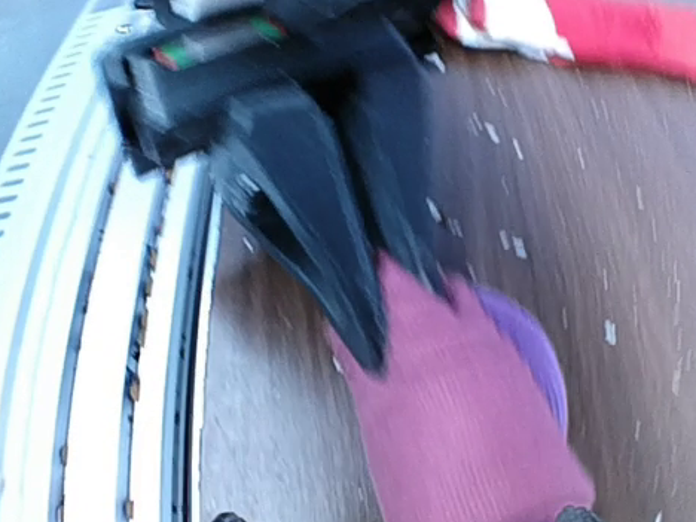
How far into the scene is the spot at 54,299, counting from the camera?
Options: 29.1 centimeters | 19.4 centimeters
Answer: 19.4 centimeters
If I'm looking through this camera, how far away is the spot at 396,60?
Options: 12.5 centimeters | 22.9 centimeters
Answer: 12.5 centimeters
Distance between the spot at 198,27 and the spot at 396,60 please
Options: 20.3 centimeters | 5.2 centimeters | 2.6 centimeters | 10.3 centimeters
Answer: 5.2 centimeters
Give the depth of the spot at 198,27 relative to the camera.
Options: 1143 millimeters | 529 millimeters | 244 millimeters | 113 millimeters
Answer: 113 millimeters
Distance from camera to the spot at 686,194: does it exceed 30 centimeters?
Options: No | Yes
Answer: No
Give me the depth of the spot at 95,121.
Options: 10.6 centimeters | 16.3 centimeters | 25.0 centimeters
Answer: 25.0 centimeters
